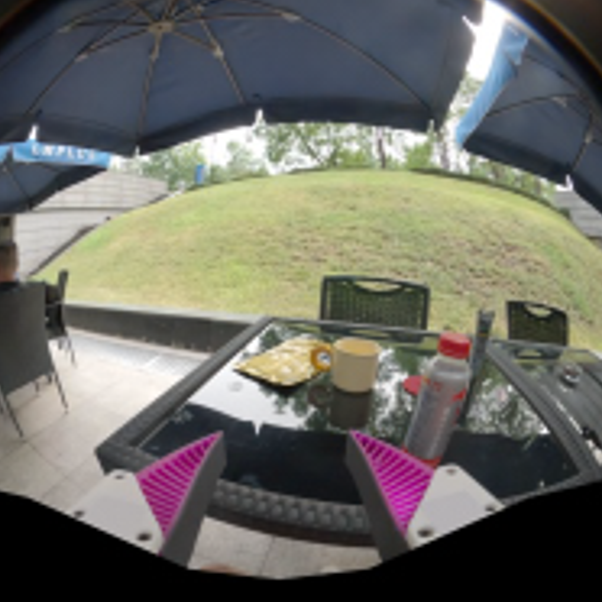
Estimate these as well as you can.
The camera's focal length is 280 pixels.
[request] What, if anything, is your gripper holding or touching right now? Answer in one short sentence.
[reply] My gripper is open and isn't holding anything.
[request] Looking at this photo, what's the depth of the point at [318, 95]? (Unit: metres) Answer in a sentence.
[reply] The point at [318, 95] sits 1.58 m from the camera.
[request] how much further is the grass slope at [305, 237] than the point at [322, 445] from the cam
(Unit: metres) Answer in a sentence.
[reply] In this image, the grass slope at [305, 237] is behind the point at [322, 445] by roughly 3.70 m.
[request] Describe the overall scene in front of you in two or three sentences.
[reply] I'm at an outdoor seating area with dark glass-topped tables and dark chairs under large blue umbrellas. A cup, a bottle and a yellowish packet sit on the table in front of me. Behind the table a grassy slope rises towards some trees, and a person is partly visible at the left edge.
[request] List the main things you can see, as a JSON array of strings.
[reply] ["cup", "bottle", "yellowish packet", "glass-topped tables", "chairs", "umbrellas", "grassy slope", "trees", "paved floor", "person"]
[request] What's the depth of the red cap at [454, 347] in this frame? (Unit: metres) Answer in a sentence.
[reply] The distance between the lens and the red cap at [454, 347] is 0.27 m.
